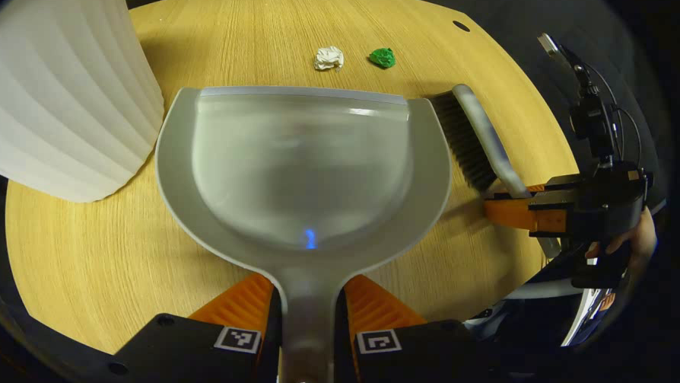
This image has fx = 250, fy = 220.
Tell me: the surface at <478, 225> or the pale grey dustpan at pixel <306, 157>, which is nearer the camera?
pale grey dustpan at pixel <306, 157>
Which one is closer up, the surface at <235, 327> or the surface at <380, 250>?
surface at <235, 327>
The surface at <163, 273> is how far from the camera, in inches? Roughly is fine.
6
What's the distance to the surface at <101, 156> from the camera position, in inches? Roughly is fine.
5
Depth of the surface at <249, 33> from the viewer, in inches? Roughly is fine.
10
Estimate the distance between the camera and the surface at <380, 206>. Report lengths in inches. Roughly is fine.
7
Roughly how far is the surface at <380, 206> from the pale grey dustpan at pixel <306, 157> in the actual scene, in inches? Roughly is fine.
3
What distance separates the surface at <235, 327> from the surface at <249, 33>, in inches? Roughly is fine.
14
